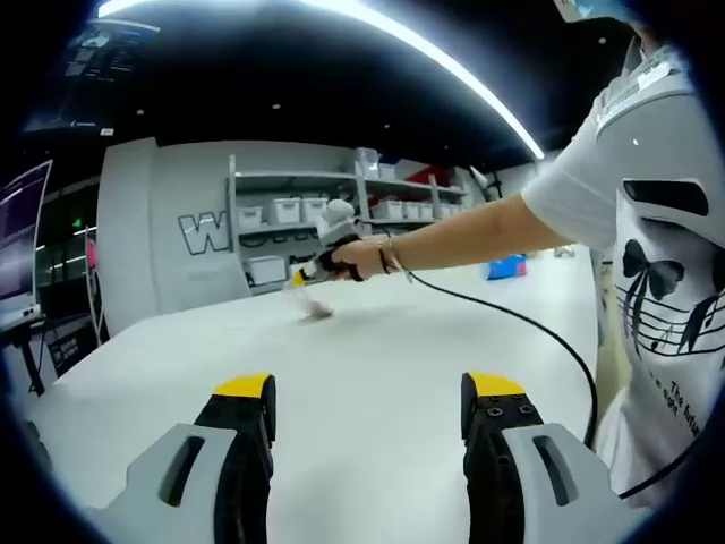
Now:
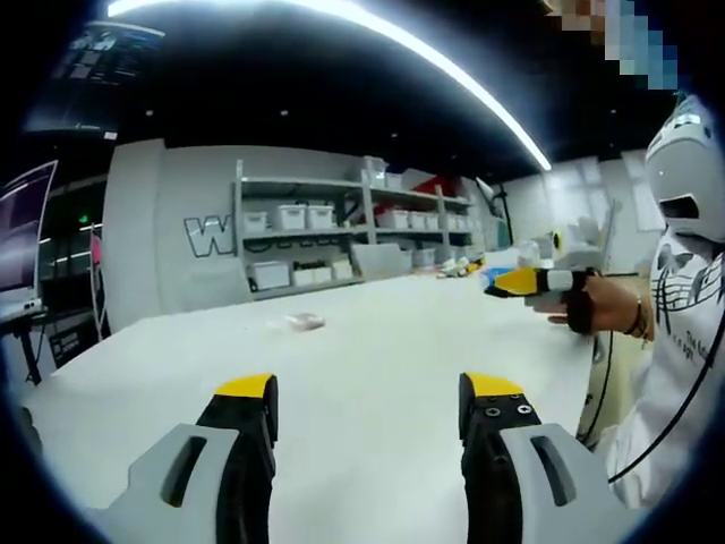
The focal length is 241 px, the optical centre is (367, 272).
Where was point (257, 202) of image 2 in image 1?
[252, 197]
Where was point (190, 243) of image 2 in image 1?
[186, 241]
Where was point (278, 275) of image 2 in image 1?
[274, 270]
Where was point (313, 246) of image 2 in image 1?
[308, 239]
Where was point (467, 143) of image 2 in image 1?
[460, 133]
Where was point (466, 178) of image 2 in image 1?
[459, 168]
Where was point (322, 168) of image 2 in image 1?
[315, 160]
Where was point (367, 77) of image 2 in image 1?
[359, 69]
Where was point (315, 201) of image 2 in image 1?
[309, 193]
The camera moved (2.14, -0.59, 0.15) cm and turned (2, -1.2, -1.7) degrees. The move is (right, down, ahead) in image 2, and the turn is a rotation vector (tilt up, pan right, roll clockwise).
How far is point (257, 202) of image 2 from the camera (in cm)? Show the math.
Same point in image 1: (252, 197)
Lens distortion: too large to triangulate
Estimated depth ~ 252.4 cm
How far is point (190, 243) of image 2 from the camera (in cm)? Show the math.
Same point in image 1: (186, 241)
Lens distortion: too large to triangulate
Estimated depth ~ 219.3 cm
